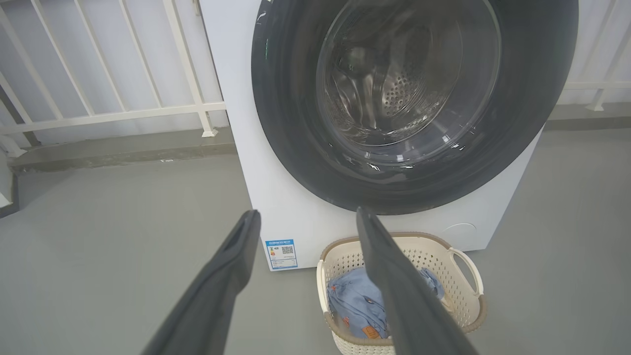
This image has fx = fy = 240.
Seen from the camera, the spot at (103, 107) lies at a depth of 1.176 m.
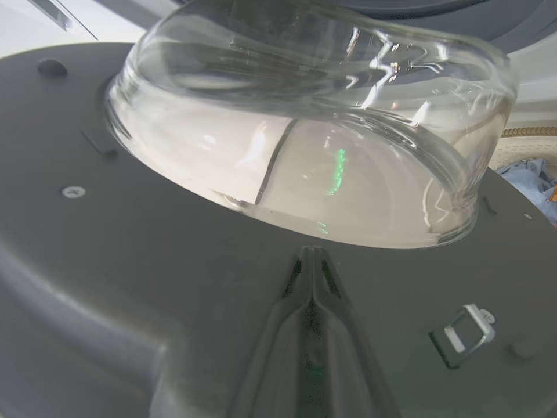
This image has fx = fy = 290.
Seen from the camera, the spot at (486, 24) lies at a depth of 0.258 m.
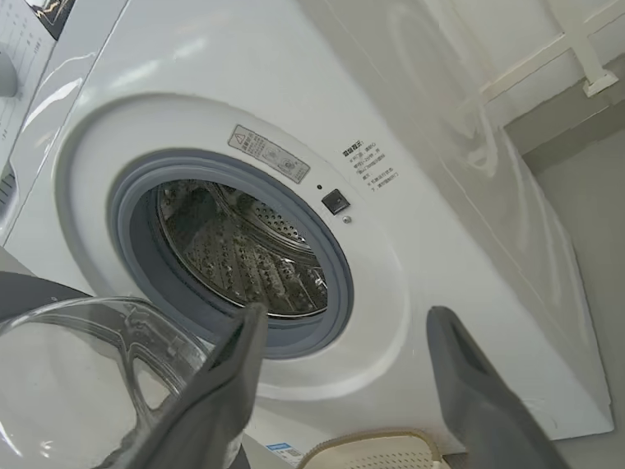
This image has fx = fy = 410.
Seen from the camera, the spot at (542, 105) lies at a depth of 1.080 m.
